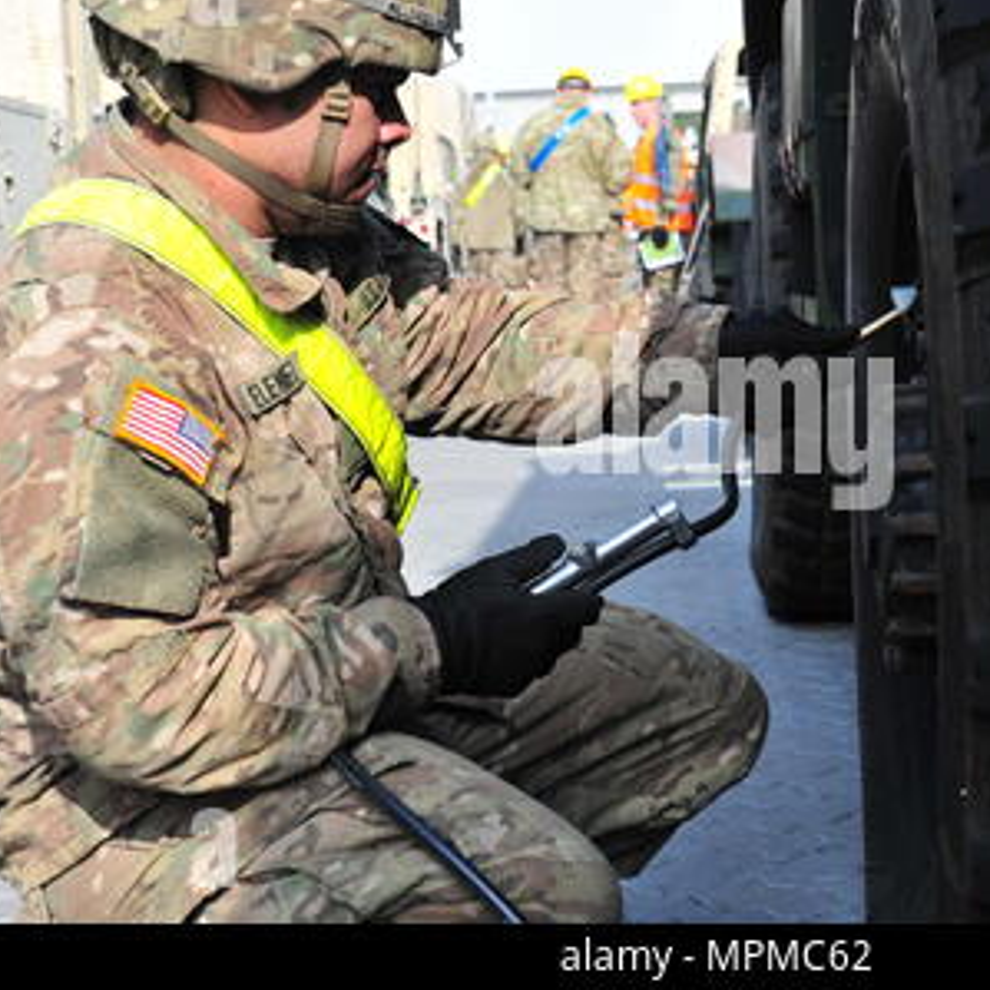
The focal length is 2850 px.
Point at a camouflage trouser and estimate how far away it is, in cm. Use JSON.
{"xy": [465, 779], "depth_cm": 222.8}
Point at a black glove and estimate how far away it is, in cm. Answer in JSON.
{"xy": [504, 620], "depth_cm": 224.5}
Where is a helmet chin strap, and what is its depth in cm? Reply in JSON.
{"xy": [256, 177], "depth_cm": 226.3}
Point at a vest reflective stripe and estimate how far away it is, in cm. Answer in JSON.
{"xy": [246, 309], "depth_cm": 225.4}
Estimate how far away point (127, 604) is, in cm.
205.9
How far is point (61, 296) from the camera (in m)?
2.141
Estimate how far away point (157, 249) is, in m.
2.202
